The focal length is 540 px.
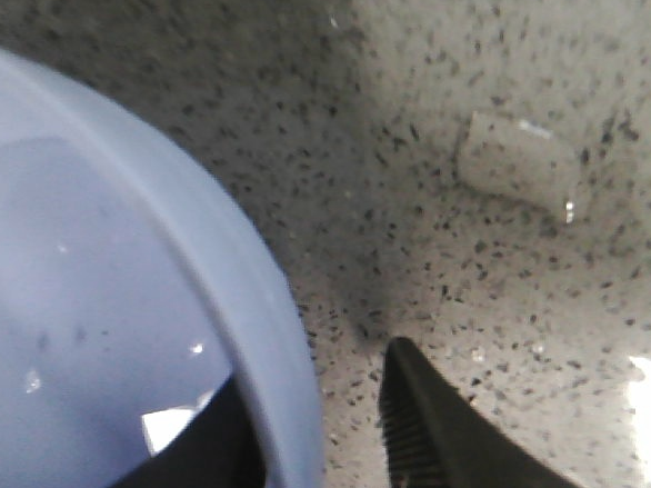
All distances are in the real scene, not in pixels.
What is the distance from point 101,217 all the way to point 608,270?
0.432 feet

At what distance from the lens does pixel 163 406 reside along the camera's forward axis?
159 mm

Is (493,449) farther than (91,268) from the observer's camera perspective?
No

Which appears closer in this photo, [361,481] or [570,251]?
[570,251]

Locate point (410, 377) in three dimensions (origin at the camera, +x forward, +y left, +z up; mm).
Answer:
(95, -15, -23)

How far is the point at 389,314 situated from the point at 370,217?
0.082ft

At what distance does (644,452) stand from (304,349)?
0.08m

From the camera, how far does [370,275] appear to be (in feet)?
0.45

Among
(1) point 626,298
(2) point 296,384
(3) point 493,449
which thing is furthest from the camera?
(1) point 626,298

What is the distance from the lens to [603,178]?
0.12 meters

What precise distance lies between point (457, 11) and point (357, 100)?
30 millimetres

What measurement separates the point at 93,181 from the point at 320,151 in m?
0.06

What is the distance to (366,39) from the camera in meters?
0.13

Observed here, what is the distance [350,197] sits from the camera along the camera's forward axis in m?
0.14

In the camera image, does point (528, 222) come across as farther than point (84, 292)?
No

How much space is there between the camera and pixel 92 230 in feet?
0.51

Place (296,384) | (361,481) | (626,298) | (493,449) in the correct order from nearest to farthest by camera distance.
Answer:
1. (493,449)
2. (296,384)
3. (626,298)
4. (361,481)

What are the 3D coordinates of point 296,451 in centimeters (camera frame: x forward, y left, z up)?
(9.8, 0.5, -3.7)

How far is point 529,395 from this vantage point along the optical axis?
0.435ft

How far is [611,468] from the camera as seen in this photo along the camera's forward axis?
0.13 metres

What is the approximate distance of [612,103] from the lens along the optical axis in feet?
0.39

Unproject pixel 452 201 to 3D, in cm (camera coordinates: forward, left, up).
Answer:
(13.0, -3.1, 1.0)

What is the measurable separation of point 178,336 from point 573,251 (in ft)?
0.35
